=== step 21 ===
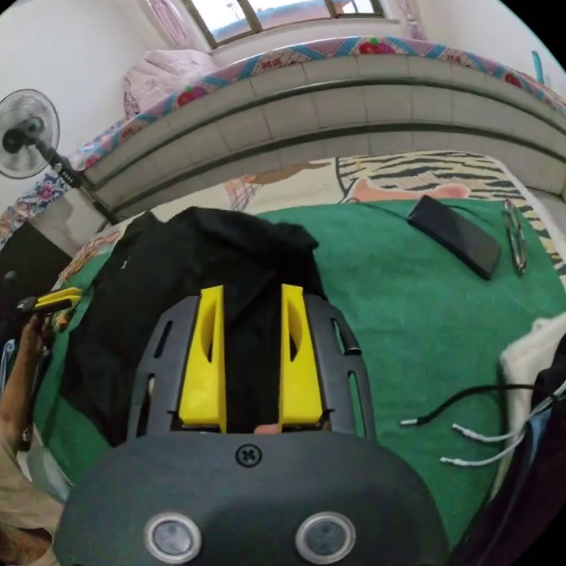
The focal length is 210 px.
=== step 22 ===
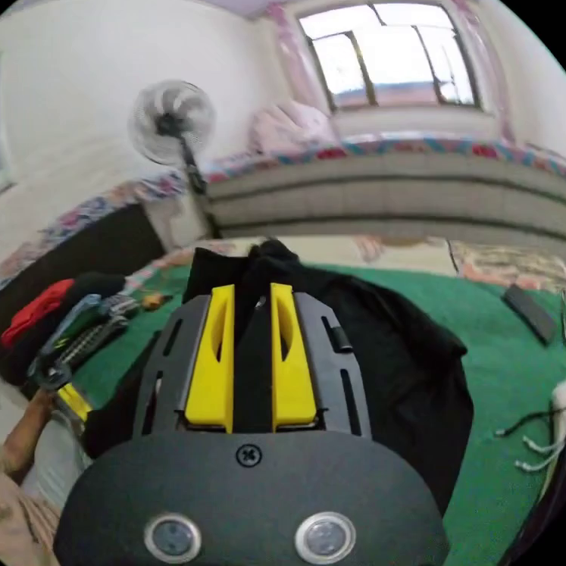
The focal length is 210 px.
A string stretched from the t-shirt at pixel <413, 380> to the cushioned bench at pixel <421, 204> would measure 47.6 inches.
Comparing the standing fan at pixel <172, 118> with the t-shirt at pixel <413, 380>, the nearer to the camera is the t-shirt.
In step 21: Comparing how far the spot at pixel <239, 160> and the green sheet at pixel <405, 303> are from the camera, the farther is the spot at pixel <239, 160>.
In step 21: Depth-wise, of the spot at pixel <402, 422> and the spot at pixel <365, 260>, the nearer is the spot at pixel <402, 422>.
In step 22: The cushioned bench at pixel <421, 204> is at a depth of 45.2 inches.
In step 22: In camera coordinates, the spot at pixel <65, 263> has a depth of 35.6 inches.
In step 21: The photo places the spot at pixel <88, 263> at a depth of 32.1 inches.
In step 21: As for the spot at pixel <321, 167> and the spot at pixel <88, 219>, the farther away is the spot at pixel <88, 219>.
